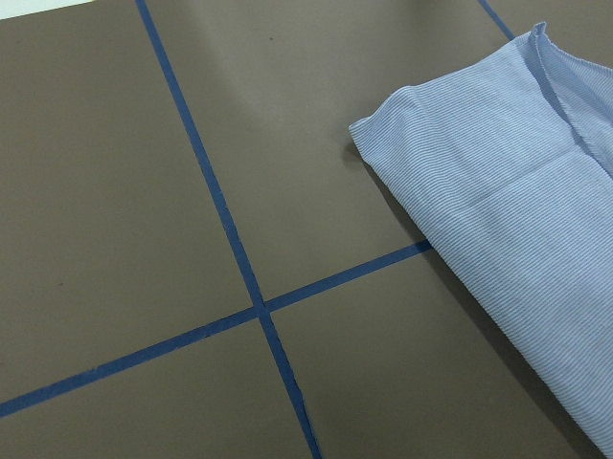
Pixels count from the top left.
Operator: How far is point (212, 367) from where the picture was taken?
Robot: 34.2 cm
Operator: What's the depth to point (551, 47)?
Robot: 50.1 cm
Operator: What is the distance between the camera and point (490, 445)?
Robot: 33.8 cm
Operator: What's the length of the vector from point (54, 101) to point (490, 445)?
Robot: 49.0 cm
Operator: Which is farther out, point (355, 314) or point (556, 113)?
Robot: Point (556, 113)
Operator: Looking at this photo, what's the depth of point (54, 101)?
Robot: 43.1 cm
Operator: What depth does the camera see point (387, 306) at?
Robot: 37.6 cm
Operator: What distance is there between point (551, 47) and point (556, 113)?
Robot: 8.5 cm
